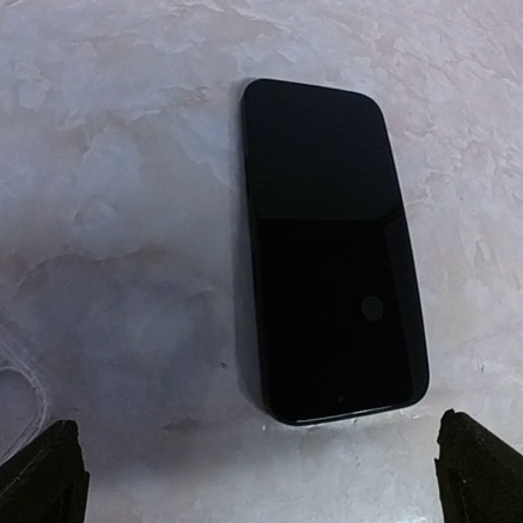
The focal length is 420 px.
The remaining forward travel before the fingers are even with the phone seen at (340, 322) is 6.8 centimeters.
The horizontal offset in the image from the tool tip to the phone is 3.3 centimeters right.
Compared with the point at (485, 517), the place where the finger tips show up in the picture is higher.
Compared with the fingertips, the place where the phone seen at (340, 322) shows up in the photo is higher.
